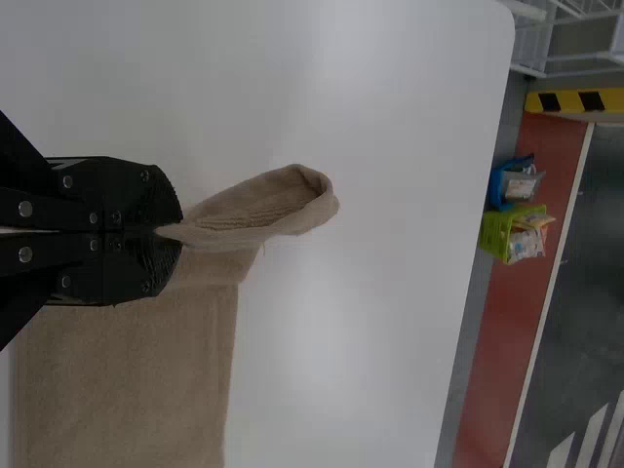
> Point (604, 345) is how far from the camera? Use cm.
approx. 395.7 centimeters
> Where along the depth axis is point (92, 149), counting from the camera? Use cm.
approx. 27.9 centimeters
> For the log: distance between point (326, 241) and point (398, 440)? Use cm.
approx. 39.2 centimeters
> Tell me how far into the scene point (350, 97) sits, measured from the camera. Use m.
approx. 0.393 meters
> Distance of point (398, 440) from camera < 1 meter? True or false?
true
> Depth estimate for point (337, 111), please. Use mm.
approx. 389 millimeters
